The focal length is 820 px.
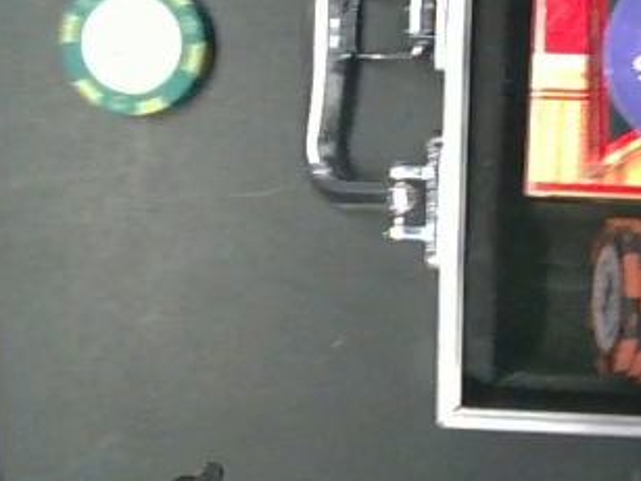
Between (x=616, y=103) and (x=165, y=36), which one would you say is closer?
(x=616, y=103)

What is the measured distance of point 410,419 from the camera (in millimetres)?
234

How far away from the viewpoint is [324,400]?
0.777 ft

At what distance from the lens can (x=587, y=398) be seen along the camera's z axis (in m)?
0.199

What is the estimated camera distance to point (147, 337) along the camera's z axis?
24.3 cm

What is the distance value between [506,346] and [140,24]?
0.131 m

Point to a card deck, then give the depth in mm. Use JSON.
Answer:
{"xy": [581, 1], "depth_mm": 194}

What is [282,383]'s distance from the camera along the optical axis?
238mm

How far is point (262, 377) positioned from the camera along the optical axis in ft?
0.785

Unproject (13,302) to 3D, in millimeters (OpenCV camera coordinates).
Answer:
(-89, 18, 249)

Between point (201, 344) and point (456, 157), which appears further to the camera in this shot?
point (201, 344)

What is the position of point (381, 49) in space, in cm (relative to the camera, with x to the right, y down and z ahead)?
(1.7, -5.3, 22.6)

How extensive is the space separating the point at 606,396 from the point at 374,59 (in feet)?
0.358

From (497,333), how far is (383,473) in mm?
65

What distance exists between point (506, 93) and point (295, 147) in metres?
0.064

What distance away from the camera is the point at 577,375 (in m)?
0.202

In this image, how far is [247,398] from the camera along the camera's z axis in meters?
0.240
